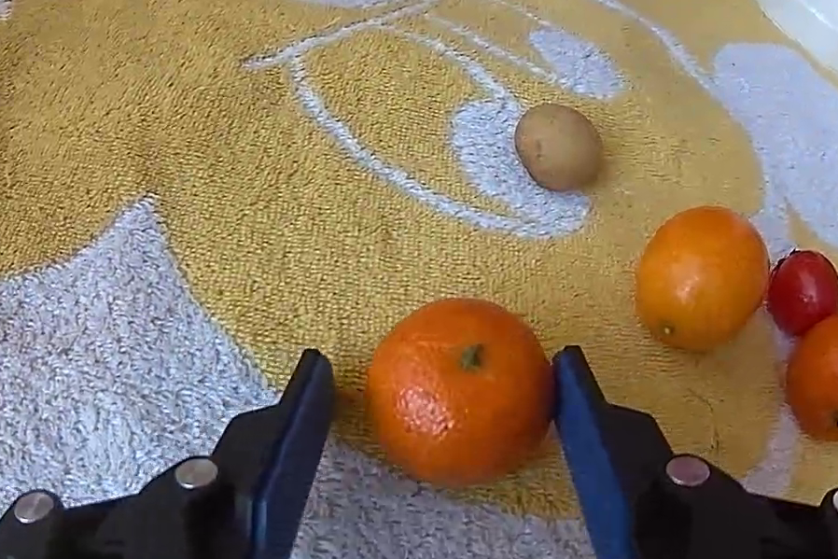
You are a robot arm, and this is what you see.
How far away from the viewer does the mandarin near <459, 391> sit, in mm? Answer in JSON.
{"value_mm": 104}

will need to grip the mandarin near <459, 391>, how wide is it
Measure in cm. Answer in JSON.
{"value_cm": 3.8}

